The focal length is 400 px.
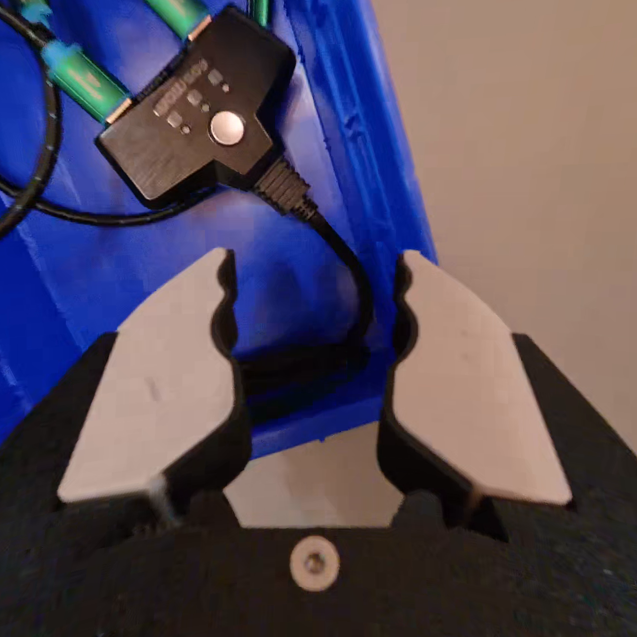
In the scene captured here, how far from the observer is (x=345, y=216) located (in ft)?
0.78

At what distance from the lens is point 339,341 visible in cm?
26.3

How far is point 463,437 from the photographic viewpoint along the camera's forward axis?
7.1 cm

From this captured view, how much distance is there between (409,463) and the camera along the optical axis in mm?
71

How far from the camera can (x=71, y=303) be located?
0.24m

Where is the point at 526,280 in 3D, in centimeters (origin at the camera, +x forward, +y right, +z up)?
(25.7, 13.4, 2.6)

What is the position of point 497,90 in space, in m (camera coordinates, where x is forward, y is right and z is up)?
(0.220, 0.102, 0.131)

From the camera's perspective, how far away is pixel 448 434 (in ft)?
0.23

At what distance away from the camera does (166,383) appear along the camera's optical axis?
79 mm

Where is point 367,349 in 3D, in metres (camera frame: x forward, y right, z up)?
(0.262, 0.031, -0.019)

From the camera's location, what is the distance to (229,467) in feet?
0.24

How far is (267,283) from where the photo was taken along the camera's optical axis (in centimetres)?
24.8

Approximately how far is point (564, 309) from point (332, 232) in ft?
0.55

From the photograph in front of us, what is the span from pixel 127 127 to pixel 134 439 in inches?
5.94
